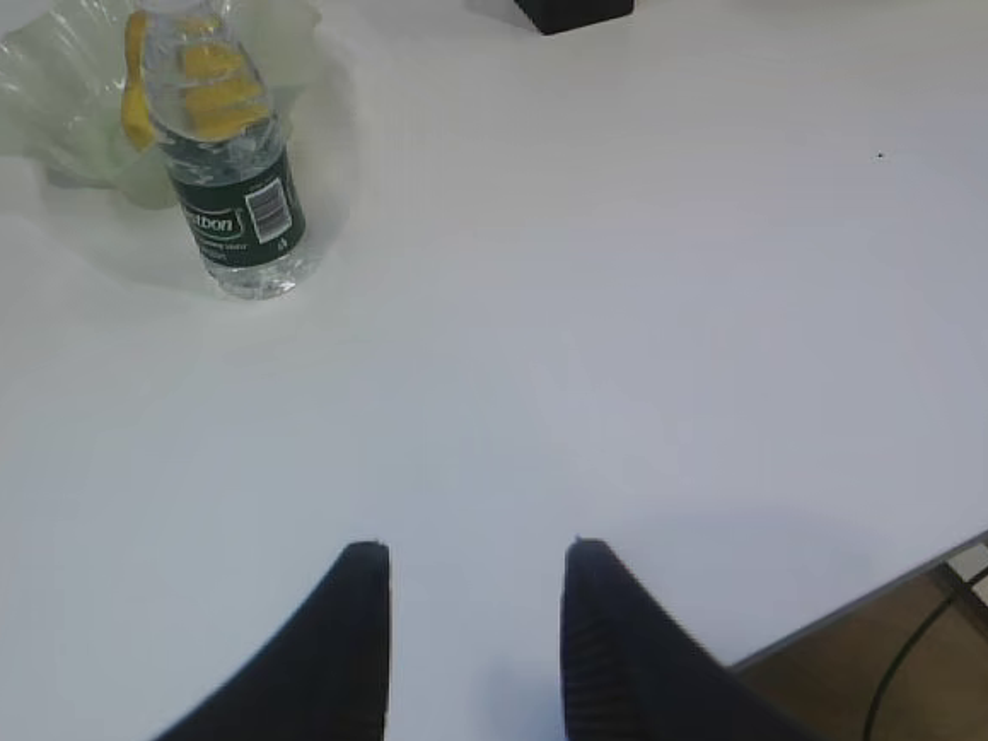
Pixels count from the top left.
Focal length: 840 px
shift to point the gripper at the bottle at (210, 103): 4.5 in left; 2.1 in up
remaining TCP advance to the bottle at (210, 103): 11.4 in
